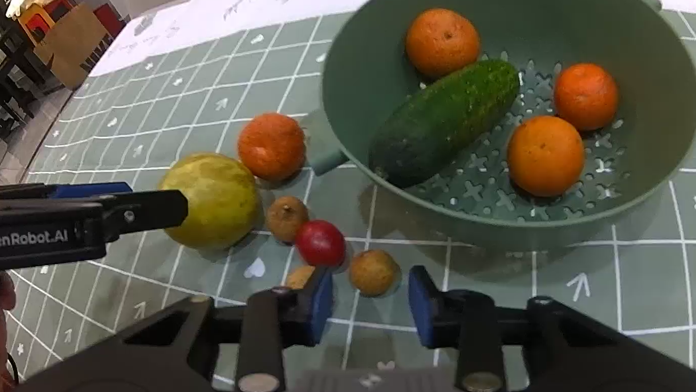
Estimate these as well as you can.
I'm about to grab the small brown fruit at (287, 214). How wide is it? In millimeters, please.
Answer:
23
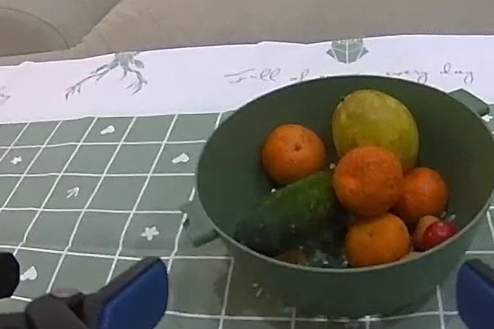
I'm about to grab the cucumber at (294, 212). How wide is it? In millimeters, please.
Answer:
35
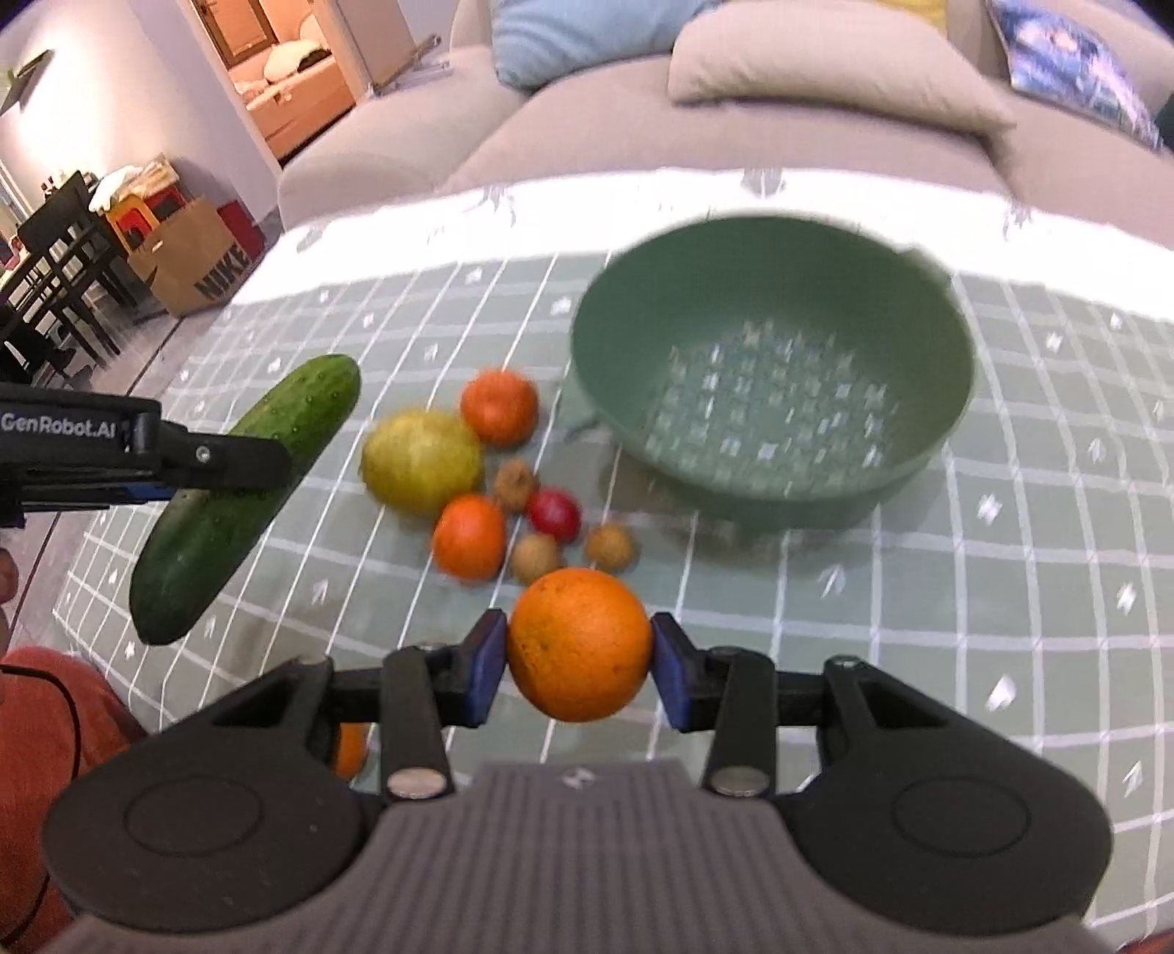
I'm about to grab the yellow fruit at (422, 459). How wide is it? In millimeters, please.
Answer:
67
